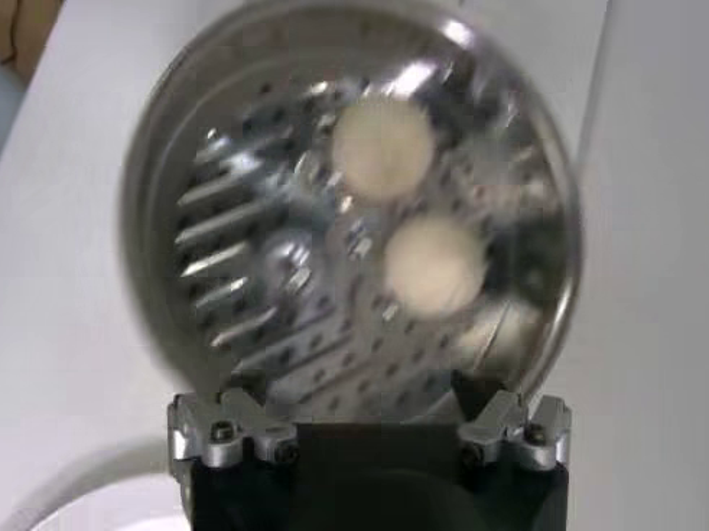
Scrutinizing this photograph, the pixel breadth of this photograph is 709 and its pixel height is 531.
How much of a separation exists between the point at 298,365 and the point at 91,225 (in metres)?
0.252

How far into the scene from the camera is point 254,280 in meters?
0.330

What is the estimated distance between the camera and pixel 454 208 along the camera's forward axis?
37.8 cm

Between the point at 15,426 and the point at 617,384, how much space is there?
639mm

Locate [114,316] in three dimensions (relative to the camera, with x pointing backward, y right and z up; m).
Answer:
(-0.433, -0.224, -0.048)

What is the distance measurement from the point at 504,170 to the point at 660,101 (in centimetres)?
40.0

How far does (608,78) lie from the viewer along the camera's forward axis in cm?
61.5

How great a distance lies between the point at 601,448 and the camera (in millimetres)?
566

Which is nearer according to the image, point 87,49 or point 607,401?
point 87,49

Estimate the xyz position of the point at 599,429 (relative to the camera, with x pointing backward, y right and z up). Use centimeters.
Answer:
(-56.7, 29.1, -19.5)

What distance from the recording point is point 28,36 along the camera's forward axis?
3.316 ft

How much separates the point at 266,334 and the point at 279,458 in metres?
0.188

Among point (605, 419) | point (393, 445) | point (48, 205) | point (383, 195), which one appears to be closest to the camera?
point (393, 445)

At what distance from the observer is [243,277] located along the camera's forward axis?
32.8cm

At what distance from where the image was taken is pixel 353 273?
35.1 centimetres

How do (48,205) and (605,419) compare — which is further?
(605,419)

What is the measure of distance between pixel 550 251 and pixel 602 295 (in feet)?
0.962

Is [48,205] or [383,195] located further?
[48,205]

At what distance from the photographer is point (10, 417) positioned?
15.78 inches

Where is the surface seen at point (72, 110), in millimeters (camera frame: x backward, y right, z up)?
(-436, -267, 147)

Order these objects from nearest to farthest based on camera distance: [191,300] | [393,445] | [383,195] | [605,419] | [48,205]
[393,445], [191,300], [383,195], [48,205], [605,419]

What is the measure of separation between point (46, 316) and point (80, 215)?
97mm

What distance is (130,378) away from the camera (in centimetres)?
43.2
